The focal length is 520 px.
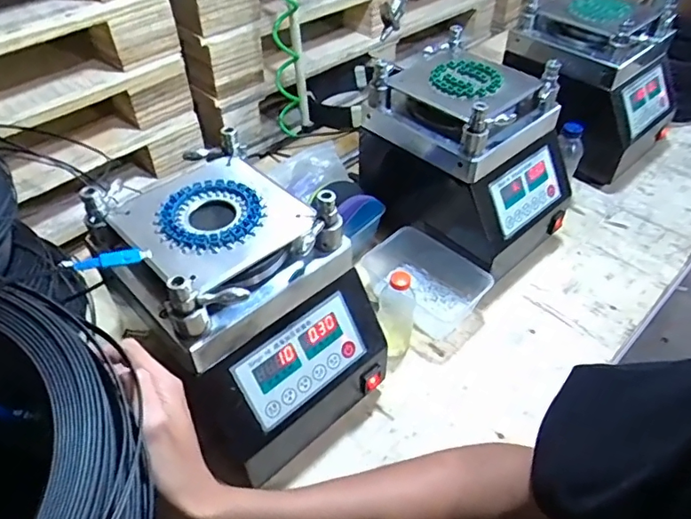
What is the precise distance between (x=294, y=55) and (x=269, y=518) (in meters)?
0.94

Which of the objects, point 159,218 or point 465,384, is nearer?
point 159,218

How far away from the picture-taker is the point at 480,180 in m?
0.74

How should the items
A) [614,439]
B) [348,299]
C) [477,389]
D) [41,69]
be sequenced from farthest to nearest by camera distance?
[41,69] > [477,389] > [348,299] > [614,439]

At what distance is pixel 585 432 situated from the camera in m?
0.36

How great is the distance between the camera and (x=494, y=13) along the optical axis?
177.1 cm

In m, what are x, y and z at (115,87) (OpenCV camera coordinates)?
(-0.418, -0.312, 0.945)

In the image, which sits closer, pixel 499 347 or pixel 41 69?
pixel 499 347

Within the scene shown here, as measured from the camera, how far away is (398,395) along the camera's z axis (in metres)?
0.72

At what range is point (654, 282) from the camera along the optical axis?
90.0 centimetres

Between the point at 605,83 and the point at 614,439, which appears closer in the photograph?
the point at 614,439

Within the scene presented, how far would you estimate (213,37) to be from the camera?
1022 mm

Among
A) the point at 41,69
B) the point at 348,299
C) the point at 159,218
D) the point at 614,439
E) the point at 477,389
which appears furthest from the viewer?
the point at 41,69

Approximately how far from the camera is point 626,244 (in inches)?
38.13

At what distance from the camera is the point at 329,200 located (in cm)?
54.0

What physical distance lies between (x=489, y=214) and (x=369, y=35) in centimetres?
78.4

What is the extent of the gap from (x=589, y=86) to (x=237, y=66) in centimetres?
70.8

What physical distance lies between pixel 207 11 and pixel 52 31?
11.22 inches

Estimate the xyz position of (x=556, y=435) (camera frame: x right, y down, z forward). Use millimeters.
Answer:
(153, 127, 377)

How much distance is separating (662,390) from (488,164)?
0.46 meters

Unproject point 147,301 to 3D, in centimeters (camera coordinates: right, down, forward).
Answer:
(-19.5, 4.2, 51.5)

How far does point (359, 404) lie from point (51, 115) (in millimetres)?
731

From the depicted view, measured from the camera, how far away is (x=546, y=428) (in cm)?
38.6
